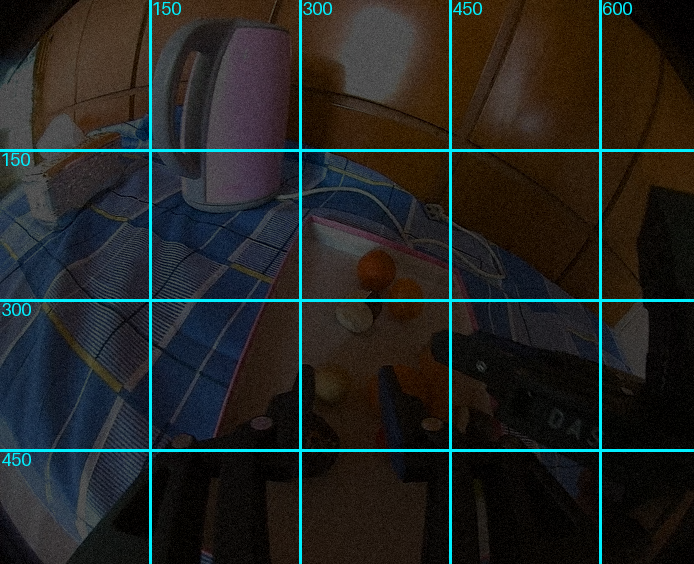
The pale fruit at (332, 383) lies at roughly 16.0 cm from the camera.
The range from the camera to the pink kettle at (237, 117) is 21.6 cm.
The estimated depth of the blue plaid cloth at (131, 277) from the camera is 18.7 cm.
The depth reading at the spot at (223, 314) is 19.7 cm.
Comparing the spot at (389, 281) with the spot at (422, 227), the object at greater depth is the spot at (422, 227).
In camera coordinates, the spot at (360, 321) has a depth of 21.3 cm.
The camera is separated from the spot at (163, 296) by 18.8 cm.
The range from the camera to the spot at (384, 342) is 22.4 cm.
